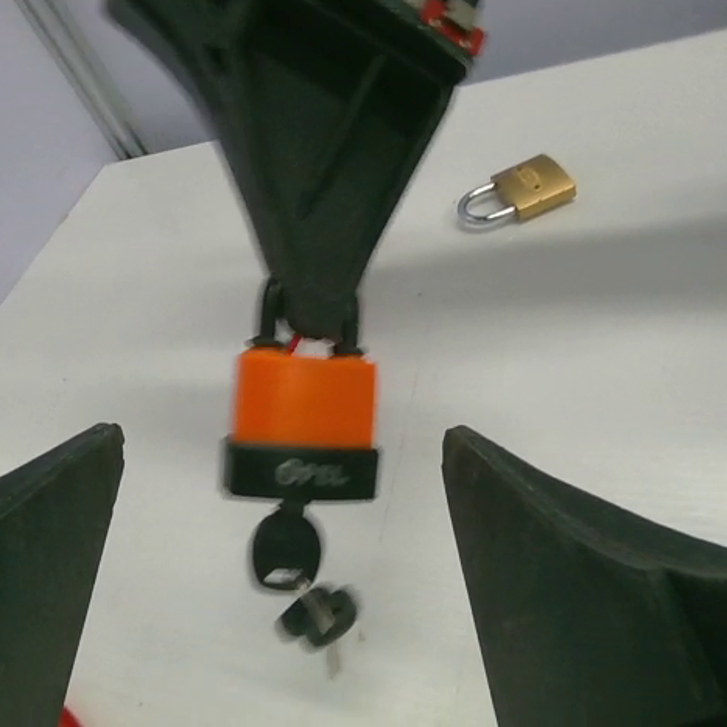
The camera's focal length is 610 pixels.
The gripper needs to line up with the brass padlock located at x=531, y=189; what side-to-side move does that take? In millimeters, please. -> right: 161 mm
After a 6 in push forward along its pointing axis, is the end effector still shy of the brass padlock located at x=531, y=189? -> yes
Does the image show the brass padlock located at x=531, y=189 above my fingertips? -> yes
